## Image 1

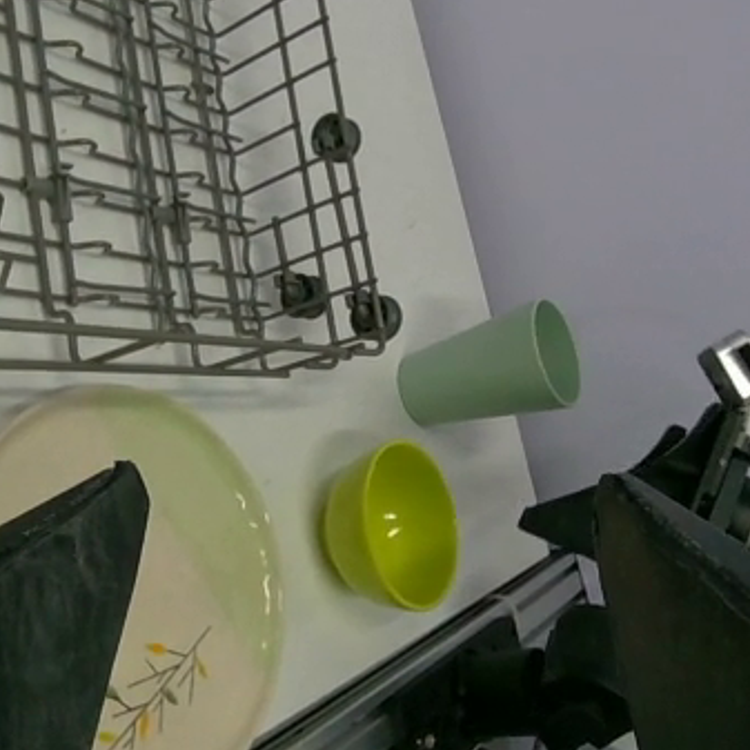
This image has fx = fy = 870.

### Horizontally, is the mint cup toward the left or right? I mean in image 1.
right

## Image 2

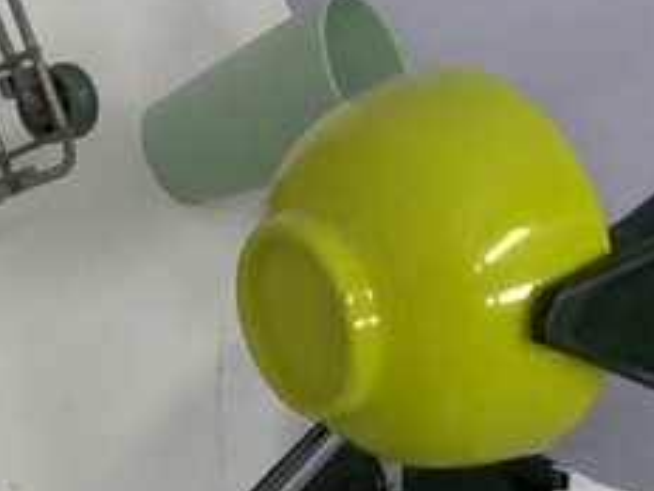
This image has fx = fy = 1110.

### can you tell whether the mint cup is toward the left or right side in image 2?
left

